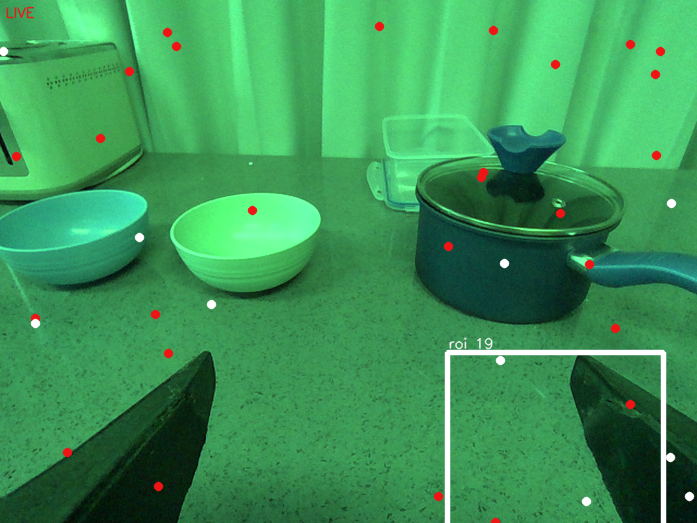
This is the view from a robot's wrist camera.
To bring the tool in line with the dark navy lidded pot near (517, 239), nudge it right.
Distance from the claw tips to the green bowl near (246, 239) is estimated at 0.366 meters.
